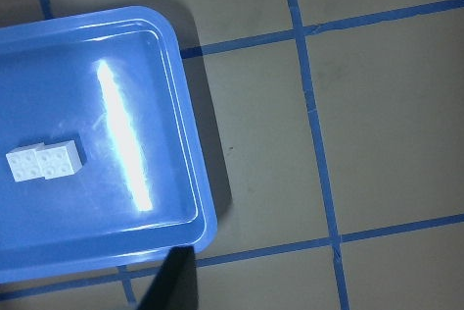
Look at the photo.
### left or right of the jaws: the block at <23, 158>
left

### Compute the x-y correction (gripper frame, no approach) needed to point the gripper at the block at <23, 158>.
left 29.7 cm / down 4.8 cm

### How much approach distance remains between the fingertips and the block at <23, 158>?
30.5 cm

